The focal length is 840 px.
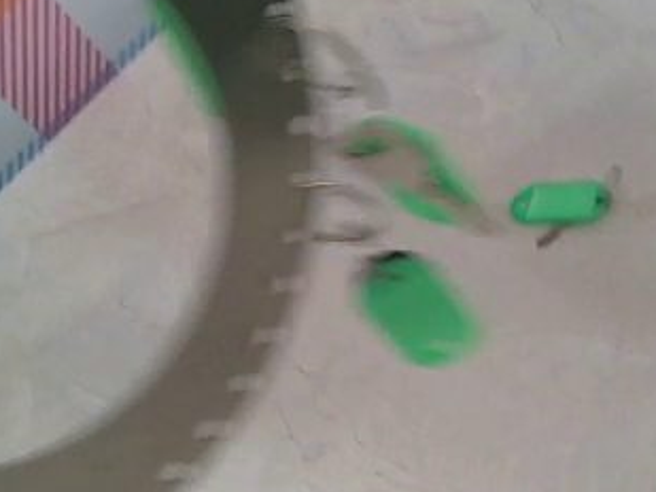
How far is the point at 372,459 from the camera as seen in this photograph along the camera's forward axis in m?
0.34

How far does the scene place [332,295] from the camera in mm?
418

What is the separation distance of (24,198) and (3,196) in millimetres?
31

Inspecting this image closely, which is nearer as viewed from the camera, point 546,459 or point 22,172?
point 546,459

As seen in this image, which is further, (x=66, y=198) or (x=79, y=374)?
(x=66, y=198)

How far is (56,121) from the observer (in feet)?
2.44

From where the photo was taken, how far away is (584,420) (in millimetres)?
307

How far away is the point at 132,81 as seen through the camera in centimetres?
67.6

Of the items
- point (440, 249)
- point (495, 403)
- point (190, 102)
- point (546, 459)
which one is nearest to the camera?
point (546, 459)

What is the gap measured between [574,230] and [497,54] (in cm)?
14.5

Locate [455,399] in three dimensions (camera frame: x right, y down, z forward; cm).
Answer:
(5.3, 6.5, 34.3)

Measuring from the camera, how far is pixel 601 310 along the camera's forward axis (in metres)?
0.33

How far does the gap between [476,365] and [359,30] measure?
28.8 cm

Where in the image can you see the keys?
[417,312]

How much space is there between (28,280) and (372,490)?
33.1 cm

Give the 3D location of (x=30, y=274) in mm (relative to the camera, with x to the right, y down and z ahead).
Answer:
(-199, 20, 576)

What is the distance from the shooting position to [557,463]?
0.30m

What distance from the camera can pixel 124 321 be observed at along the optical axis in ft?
1.61
